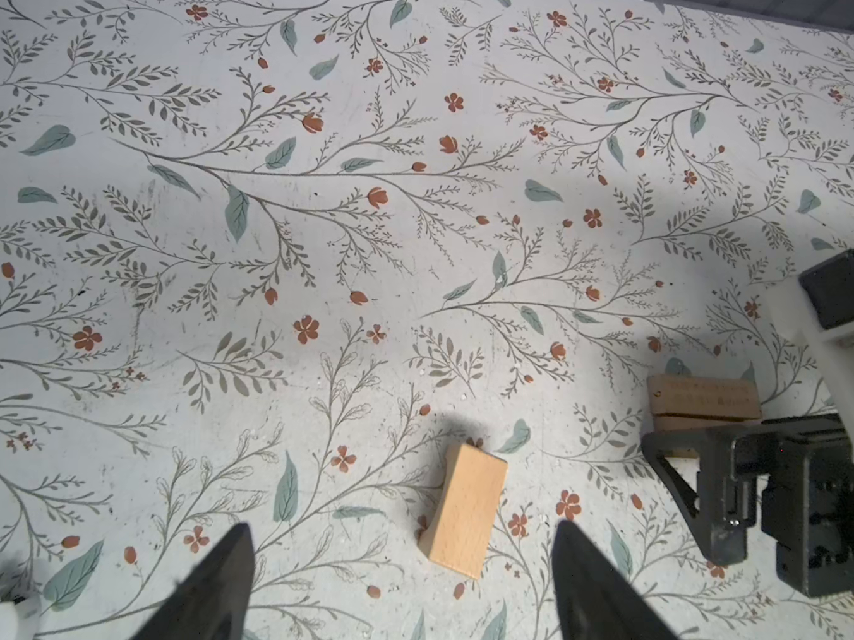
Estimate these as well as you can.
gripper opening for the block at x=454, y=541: 31 millimetres
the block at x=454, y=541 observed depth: 229 millimetres
